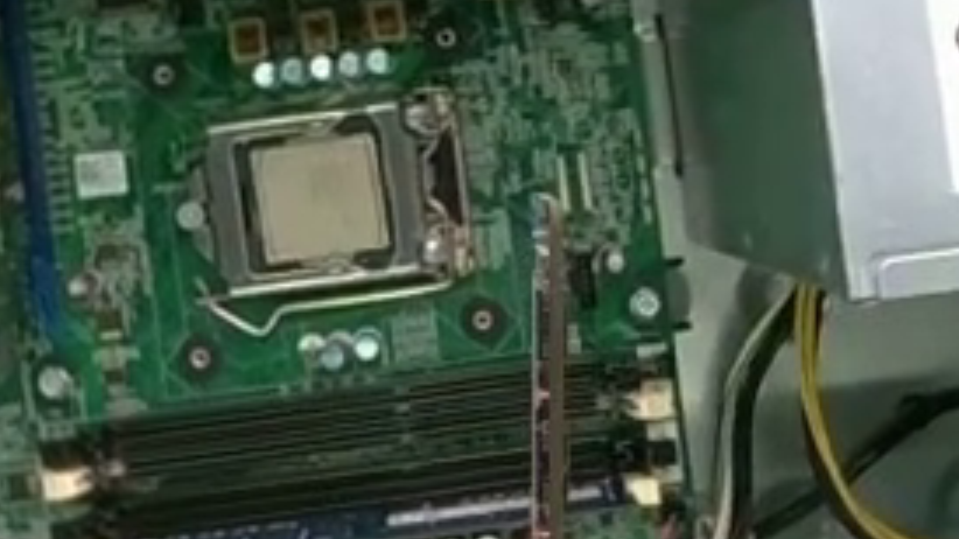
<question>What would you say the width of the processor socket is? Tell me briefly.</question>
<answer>Close to 4.4cm.</answer>
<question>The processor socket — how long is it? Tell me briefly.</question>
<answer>Maybe 6.5cm.</answer>
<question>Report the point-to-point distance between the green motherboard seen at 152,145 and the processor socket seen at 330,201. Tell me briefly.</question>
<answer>Around 5.0cm, point to point.</answer>
